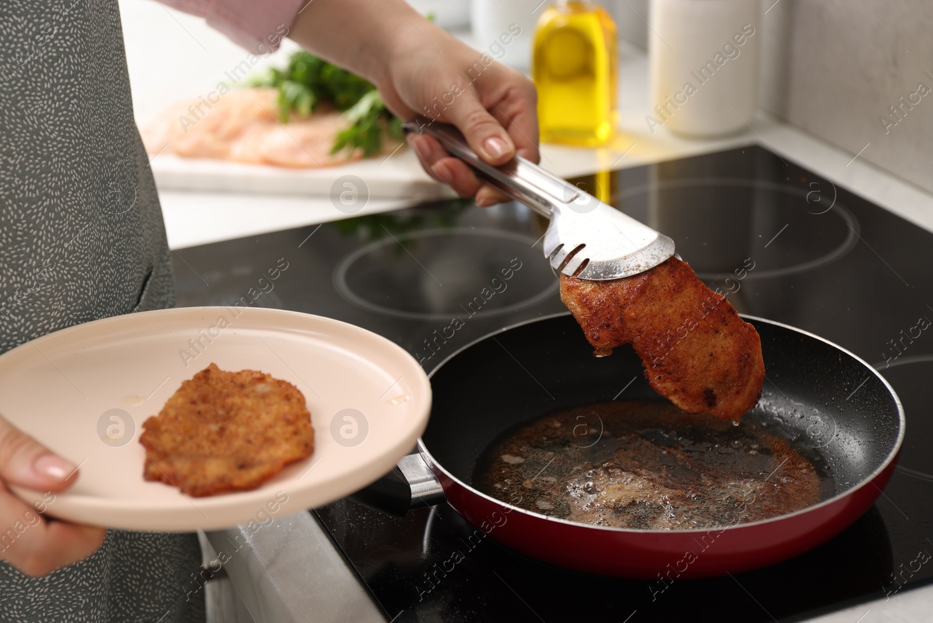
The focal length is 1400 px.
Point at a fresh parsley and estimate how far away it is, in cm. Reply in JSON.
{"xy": [336, 93], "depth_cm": 130.9}
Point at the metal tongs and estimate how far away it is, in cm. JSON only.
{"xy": [568, 214], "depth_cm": 80.5}
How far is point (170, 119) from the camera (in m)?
1.30
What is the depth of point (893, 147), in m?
1.11
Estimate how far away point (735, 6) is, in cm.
117.3
